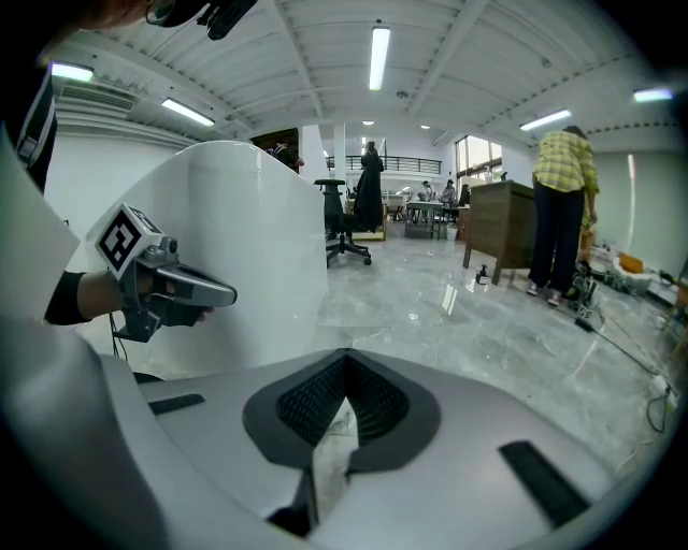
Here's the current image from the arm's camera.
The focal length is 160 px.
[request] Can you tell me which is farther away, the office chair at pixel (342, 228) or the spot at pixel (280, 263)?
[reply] The office chair at pixel (342, 228).
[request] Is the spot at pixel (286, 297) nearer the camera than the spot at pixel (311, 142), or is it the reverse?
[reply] The spot at pixel (286, 297).
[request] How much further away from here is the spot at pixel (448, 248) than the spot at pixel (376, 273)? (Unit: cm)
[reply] About 98.2 cm.
